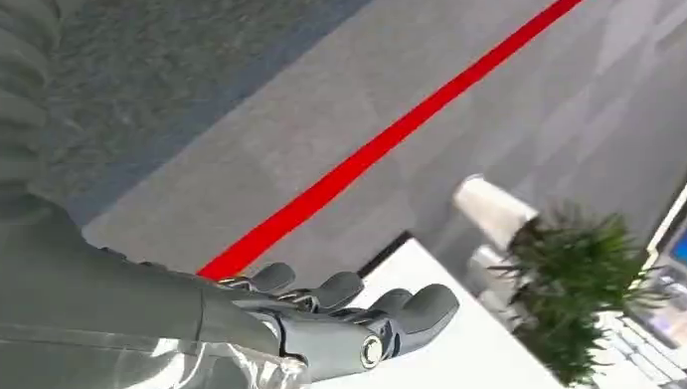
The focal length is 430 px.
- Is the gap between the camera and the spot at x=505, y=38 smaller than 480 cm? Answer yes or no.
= yes
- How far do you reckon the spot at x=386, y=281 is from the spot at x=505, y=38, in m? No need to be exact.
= 1.43
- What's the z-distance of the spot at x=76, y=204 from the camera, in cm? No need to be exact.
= 125
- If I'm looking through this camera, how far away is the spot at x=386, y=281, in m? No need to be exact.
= 2.54
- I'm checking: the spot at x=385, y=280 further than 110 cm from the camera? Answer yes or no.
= yes
